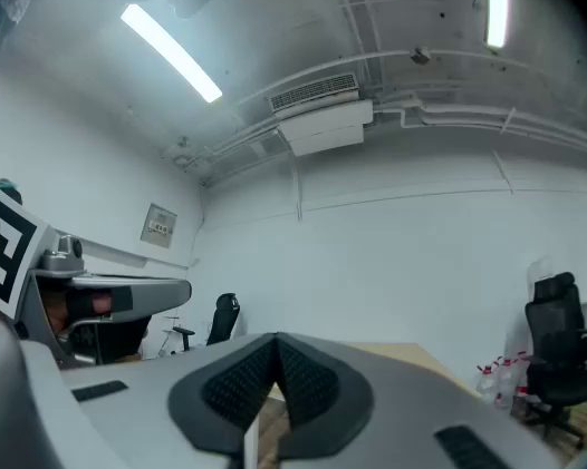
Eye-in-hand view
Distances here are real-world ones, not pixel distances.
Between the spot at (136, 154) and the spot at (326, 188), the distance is 2.36 m.
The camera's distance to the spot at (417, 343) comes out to 1.00 m.
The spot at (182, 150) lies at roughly 1.92 m from the camera.
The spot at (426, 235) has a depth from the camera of 1.26 m.
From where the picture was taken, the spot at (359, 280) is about 1.36 m away.
